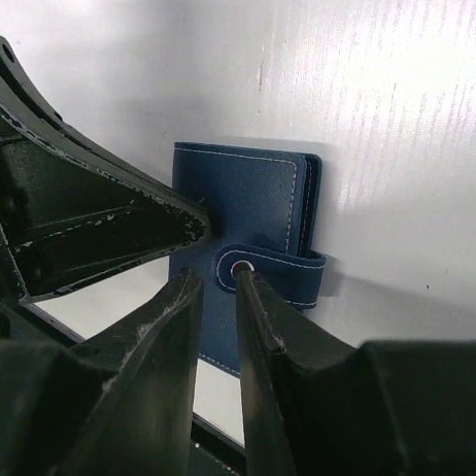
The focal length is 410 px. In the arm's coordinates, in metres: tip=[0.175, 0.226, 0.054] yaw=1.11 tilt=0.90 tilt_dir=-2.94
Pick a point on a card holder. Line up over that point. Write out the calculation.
Card holder: pixel (259, 193)
Spot straight below the gripper: (284, 249)
Offset right in the picture: about -0.003 m
Offset up in the picture: about 0.028 m
Picture right, in the arm's axes = (cos(yaw), sin(yaw)) = (cos(1.11), sin(1.11)) = (0.445, 0.896)
Picture up, in the arm's axes = (-sin(yaw), cos(yaw)) = (-0.896, 0.445)
Move = offset right * picture right + offset up * picture up = -0.003 * (0.445, 0.896) + 0.028 * (-0.896, 0.445) = (-0.026, 0.010) m
New position = tip + move = (0.175, 0.226) + (-0.026, 0.010) = (0.149, 0.236) m
Length of the move = sqrt((-0.026)^2 + 0.010^2) = 0.028 m
Lined up before the move (within 0.02 m)? 0.028 >= 0.02, so no
